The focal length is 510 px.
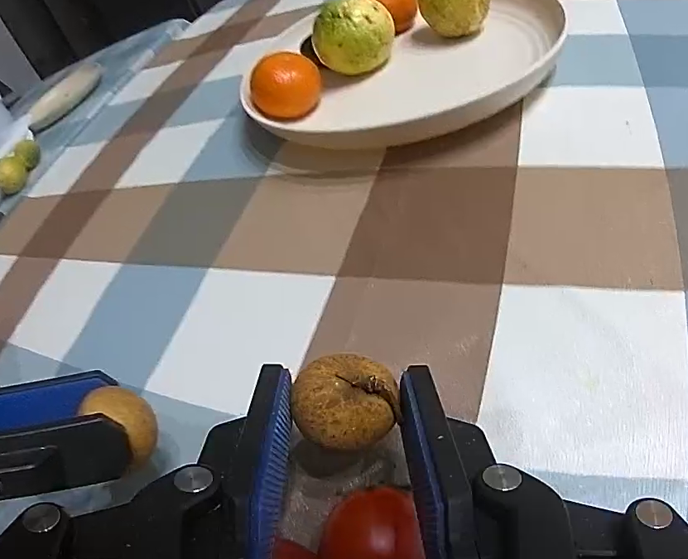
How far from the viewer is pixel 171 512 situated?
0.070m

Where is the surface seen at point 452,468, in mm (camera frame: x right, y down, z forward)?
(19, 34, 85)

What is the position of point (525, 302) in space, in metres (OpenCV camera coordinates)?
(0.062, 0.008, 0.166)

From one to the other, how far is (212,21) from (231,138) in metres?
0.318

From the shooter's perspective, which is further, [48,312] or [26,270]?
[26,270]

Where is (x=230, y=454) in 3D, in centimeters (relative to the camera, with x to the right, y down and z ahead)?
(-2.1, 3.3, 9.0)

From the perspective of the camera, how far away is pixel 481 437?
0.306ft

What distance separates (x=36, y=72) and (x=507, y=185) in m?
3.316

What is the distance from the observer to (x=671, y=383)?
0.129m

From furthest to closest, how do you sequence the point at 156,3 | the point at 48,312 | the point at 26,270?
the point at 156,3 → the point at 26,270 → the point at 48,312

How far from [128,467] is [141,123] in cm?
33.5

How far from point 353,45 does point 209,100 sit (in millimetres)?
142

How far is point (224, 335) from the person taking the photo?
20.1cm

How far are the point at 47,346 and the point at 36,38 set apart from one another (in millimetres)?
3035

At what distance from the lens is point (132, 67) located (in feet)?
2.753

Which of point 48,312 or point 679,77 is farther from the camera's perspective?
point 48,312

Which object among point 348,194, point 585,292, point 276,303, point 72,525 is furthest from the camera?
point 348,194

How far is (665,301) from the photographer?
146mm

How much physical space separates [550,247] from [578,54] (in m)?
0.151

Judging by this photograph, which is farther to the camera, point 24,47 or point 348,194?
point 24,47

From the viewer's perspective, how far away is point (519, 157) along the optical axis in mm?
212

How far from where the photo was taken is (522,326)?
16.0 cm

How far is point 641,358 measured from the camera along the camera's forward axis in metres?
0.138
